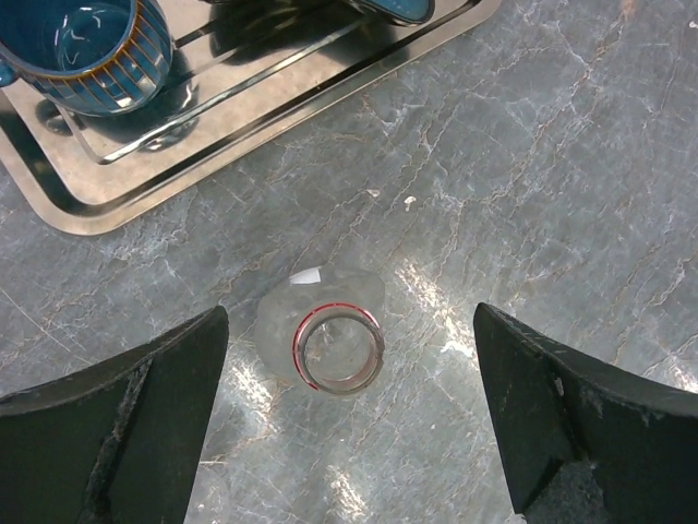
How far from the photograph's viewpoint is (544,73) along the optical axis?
1.018 feet

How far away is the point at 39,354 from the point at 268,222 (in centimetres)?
16.3

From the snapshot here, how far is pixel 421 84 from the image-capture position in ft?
0.977

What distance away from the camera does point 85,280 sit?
266mm

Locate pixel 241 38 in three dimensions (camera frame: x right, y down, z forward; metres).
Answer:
(-0.076, -0.149, 0.282)

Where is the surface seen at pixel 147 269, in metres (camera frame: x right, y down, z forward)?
(-0.132, 0.004, 0.271)

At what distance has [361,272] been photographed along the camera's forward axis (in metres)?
0.289

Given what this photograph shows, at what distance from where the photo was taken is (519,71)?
1.010 ft

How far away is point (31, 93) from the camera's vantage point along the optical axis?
0.262 meters

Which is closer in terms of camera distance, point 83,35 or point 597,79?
point 83,35

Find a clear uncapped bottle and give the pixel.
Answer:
(338, 349)

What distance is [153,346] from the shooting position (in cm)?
10.7

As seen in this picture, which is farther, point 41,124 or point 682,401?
point 41,124

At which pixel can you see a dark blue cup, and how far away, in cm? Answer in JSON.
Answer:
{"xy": [87, 44], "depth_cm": 24.1}

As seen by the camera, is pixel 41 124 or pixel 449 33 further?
pixel 449 33

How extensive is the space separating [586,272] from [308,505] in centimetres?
25.3

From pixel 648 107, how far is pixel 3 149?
1.446 ft

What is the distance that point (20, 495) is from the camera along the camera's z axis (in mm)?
60

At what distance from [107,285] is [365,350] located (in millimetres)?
205
